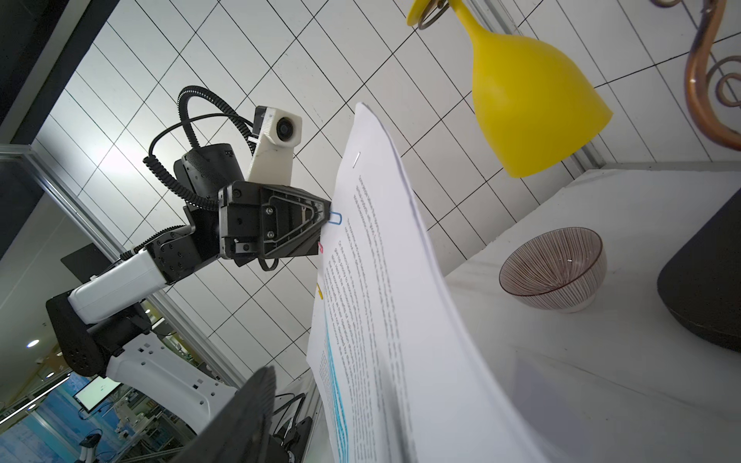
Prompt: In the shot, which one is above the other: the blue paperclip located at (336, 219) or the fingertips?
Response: the blue paperclip located at (336, 219)

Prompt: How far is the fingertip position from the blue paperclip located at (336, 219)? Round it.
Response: 12 cm

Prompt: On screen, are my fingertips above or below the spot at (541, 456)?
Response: above

